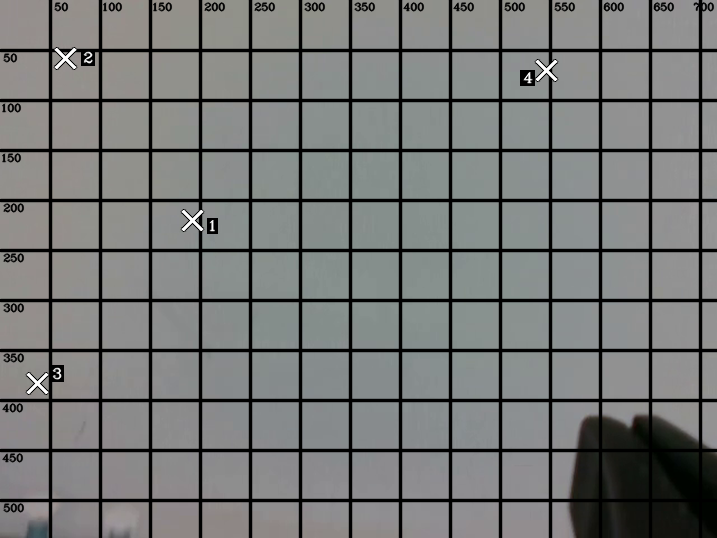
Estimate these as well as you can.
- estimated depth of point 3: 51.4 centimeters
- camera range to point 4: 45.9 centimeters
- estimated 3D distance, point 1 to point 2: 13.2 centimeters
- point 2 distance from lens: 45.1 centimeters
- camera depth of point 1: 47.9 centimeters
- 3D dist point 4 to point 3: 43.1 centimeters
